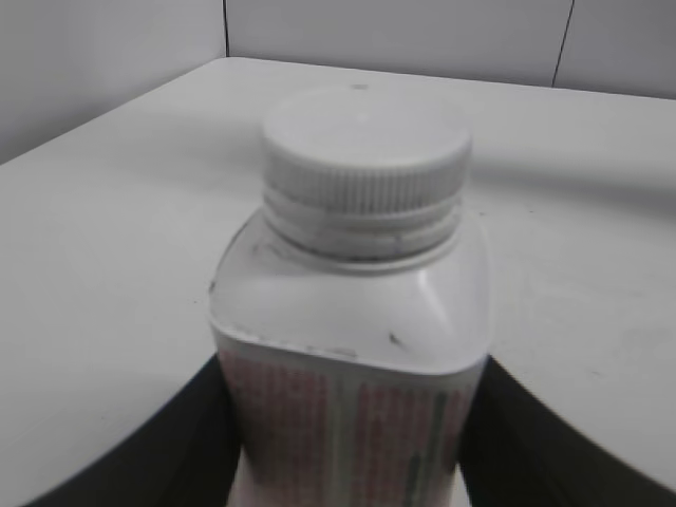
How close are the fingertips to the bottle, distance-wise in centimeters? Digits only.
2.5
